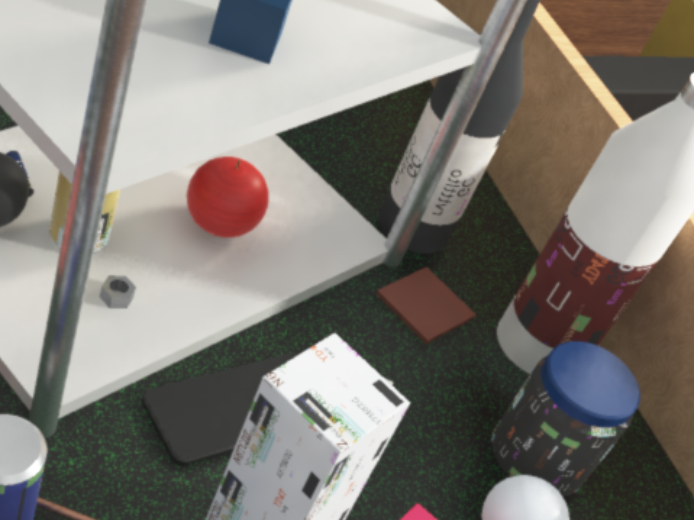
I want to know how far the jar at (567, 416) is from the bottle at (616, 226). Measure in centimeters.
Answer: 16.2
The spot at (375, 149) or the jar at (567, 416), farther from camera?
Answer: spot at (375, 149)
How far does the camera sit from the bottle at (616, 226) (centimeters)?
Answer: 95.7
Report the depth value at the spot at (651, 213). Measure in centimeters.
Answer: 94.0
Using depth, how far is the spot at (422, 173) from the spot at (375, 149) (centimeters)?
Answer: 20.9
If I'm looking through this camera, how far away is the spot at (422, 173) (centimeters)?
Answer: 105.1
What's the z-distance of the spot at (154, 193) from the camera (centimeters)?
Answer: 107.3
